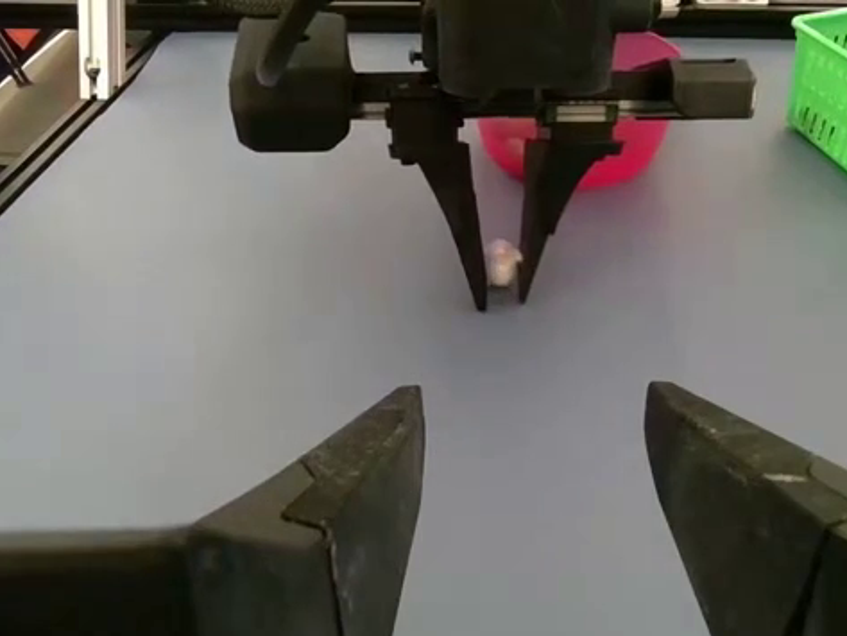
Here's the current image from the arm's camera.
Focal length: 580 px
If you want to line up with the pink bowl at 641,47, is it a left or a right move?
right
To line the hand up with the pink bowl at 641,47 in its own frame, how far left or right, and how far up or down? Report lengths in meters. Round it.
right: 0.08, then up: 0.08
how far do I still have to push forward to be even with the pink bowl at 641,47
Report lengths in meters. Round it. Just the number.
0.26
